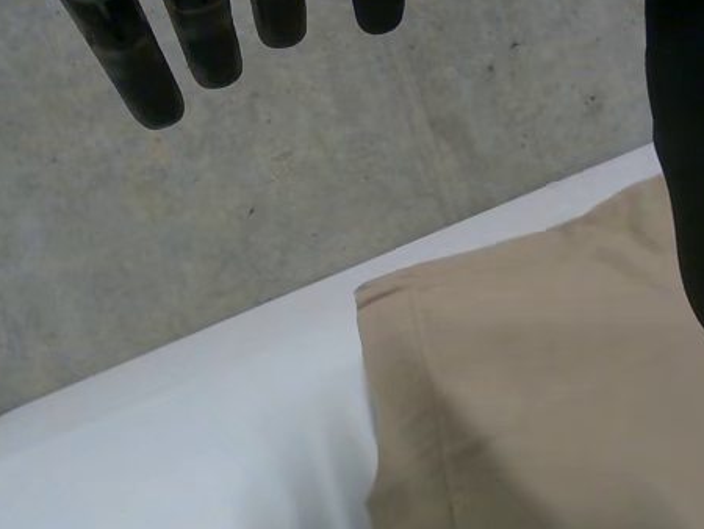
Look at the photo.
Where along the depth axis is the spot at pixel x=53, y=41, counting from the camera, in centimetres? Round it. roughly 61 centimetres
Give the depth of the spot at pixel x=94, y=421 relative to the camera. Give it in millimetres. roughly 505 millimetres
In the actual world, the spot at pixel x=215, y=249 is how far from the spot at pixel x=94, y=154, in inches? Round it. roughly 6 inches
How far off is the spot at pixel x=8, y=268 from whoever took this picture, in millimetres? roughly 638 millimetres
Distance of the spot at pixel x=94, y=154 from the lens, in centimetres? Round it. roughly 63 centimetres
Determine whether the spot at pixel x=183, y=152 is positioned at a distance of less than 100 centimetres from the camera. yes
